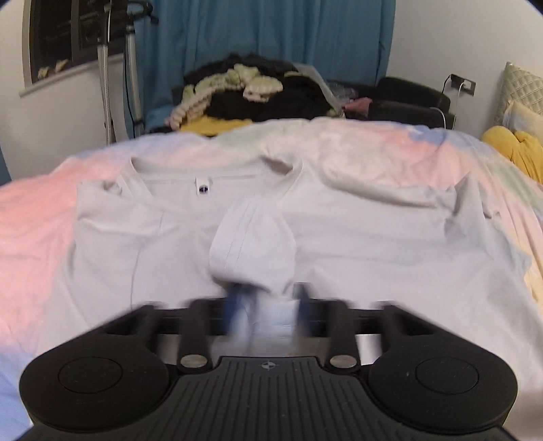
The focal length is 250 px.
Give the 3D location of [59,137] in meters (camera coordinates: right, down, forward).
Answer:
(-1.191, -0.509, 1.011)

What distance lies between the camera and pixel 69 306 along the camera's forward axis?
0.471 ft

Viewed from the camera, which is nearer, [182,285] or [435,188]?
[182,285]

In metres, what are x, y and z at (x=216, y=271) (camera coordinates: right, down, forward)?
(-0.029, 0.024, 0.135)

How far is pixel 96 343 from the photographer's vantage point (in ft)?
0.189

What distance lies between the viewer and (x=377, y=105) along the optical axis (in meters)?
0.891

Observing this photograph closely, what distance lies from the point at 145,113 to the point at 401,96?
150.6 cm

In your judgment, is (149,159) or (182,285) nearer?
(182,285)

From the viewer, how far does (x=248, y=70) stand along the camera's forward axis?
3.235 ft

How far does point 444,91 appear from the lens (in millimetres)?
1103

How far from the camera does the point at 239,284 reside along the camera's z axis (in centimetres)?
13.5

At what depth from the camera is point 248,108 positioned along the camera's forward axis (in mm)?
944

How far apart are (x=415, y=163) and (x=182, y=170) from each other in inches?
15.02

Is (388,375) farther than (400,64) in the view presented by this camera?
No

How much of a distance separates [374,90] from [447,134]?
1.184 metres

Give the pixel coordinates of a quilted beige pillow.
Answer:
[521,88]

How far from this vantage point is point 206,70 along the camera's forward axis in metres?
1.124

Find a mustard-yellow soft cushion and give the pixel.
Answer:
(516,149)

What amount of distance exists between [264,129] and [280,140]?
5.5 cm

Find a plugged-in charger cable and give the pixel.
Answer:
(463,83)
